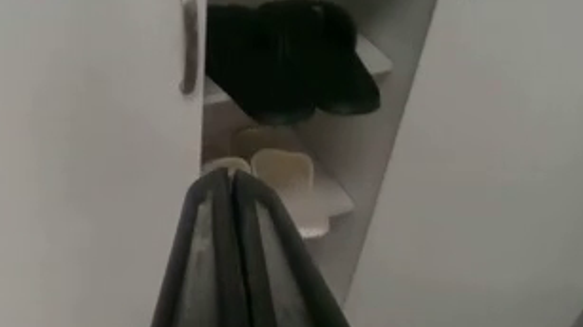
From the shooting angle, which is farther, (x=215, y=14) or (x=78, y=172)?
(x=215, y=14)

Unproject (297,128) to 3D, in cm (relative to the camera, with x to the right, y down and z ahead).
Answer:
(0.3, -4.9, 90.6)

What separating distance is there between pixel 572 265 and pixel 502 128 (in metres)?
0.173

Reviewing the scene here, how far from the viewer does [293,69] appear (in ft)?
2.065

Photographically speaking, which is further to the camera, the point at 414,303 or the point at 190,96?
the point at 414,303

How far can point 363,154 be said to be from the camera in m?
0.762

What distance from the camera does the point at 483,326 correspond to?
775 millimetres

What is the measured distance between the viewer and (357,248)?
0.791 m

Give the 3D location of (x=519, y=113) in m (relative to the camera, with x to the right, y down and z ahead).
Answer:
(0.202, -0.044, 0.619)

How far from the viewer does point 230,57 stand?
2.047 ft

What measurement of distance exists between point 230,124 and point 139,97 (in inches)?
14.67

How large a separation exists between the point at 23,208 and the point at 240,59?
258mm

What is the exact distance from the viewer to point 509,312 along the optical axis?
751 mm

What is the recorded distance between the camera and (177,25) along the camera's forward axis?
45.4 cm

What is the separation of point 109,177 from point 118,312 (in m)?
0.182

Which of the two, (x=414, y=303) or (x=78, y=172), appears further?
(x=414, y=303)

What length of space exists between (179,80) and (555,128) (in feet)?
1.143

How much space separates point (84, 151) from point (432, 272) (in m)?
0.445

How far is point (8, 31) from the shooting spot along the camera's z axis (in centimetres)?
39.2

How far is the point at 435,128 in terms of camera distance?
65.1 centimetres

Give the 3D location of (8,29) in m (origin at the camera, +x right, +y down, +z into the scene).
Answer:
(-0.184, -0.088, 0.391)
